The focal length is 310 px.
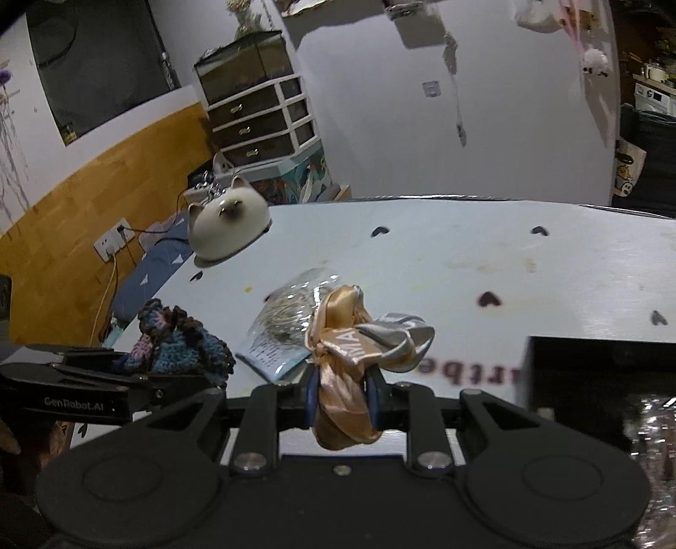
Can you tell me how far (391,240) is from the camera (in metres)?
0.49

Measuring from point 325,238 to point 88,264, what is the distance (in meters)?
0.96

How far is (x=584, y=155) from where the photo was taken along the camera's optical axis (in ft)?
2.60

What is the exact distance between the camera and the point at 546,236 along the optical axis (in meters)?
0.40

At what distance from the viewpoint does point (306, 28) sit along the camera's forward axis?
84.6 cm

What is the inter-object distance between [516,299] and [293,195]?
91.2 cm

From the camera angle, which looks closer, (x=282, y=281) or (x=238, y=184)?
(x=282, y=281)

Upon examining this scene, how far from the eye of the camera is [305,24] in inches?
32.90

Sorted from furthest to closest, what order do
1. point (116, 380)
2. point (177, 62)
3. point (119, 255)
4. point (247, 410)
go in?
point (177, 62)
point (119, 255)
point (116, 380)
point (247, 410)

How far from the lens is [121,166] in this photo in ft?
3.04

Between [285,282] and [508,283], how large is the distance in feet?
1.06

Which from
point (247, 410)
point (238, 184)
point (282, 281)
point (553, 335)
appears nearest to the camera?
point (247, 410)

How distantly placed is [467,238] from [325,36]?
3.223 ft

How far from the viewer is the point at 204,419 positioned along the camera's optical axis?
0.240 ft

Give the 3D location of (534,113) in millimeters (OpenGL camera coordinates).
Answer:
(640, 609, -791)

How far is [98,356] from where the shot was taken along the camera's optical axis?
18.0cm

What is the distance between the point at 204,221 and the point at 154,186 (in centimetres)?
81.2

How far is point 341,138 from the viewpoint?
45.93 inches

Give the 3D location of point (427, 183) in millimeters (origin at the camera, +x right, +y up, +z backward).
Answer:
(324, 431, -1157)

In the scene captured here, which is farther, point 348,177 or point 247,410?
point 348,177

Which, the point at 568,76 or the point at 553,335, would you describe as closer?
the point at 553,335

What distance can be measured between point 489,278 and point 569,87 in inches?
35.50

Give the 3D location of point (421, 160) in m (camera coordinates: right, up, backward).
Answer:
(0.291, 0.508, -1.104)
